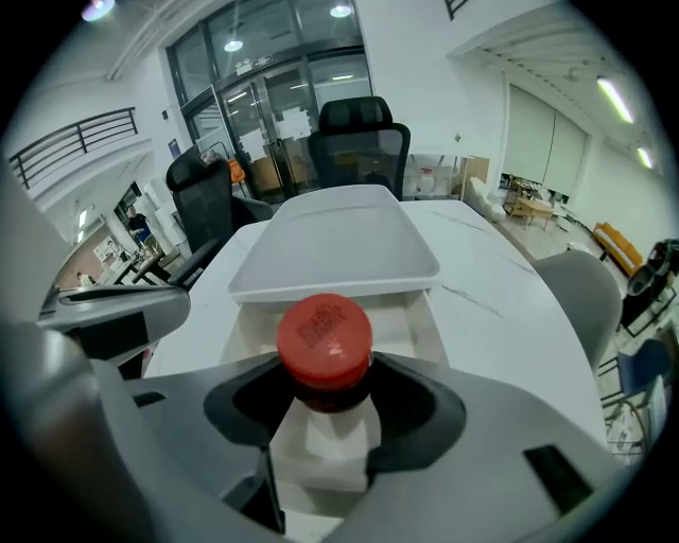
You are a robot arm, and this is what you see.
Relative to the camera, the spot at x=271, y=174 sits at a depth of 256.5 centimeters.
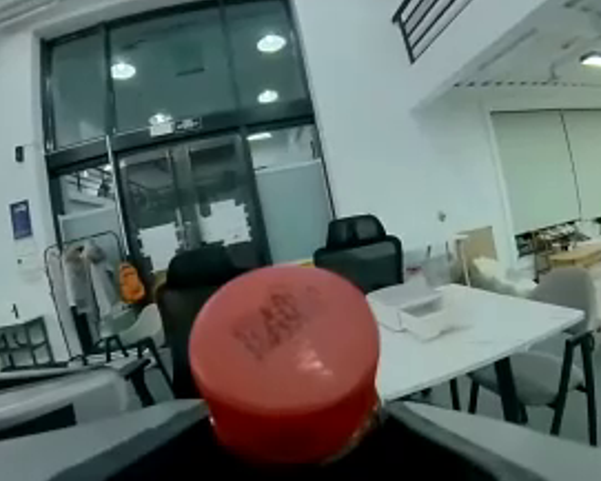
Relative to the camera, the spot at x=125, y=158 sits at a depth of 368.9 centimeters.
